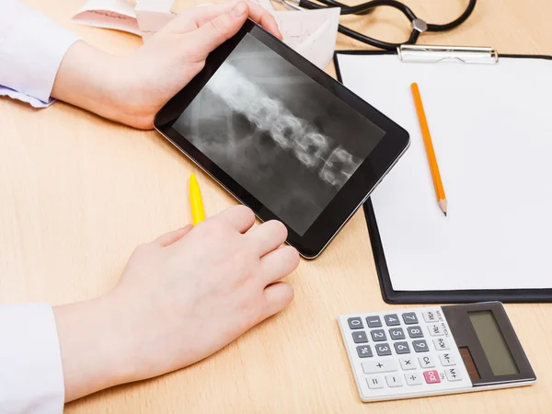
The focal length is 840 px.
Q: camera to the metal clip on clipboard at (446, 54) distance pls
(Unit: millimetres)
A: Somewhere near 961 mm.
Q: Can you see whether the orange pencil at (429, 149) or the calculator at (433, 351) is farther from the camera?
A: The farther one is the orange pencil.
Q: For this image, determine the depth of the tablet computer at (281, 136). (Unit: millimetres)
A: 810 mm, roughly.
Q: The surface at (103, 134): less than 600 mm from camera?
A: no
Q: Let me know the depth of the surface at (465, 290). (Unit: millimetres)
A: Depth: 780 mm.
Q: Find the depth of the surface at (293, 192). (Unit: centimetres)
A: Roughly 79.3 cm from the viewpoint.
